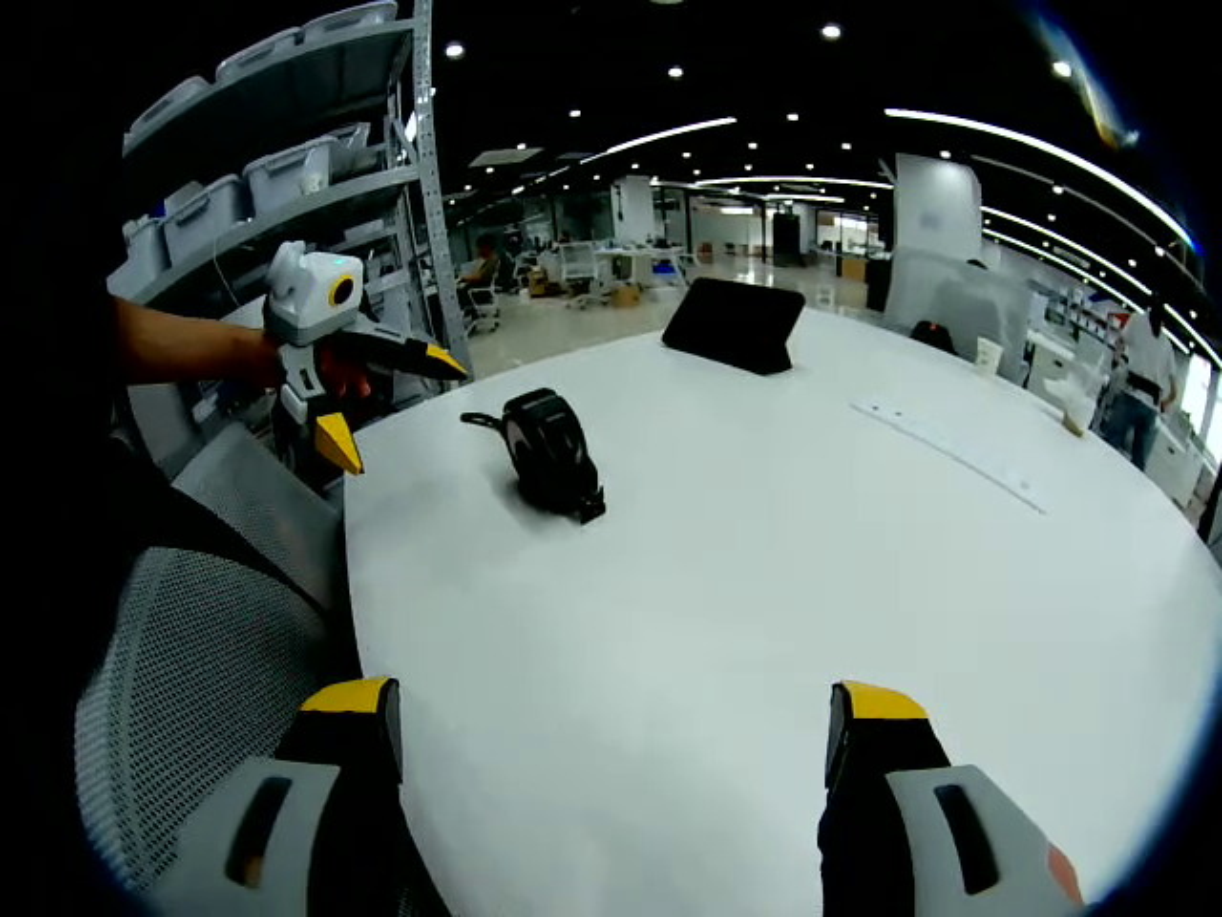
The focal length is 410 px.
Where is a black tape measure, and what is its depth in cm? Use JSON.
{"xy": [541, 428], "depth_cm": 29.7}
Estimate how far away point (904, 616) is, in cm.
20.9
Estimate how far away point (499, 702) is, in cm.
19.4
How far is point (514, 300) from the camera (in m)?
4.720
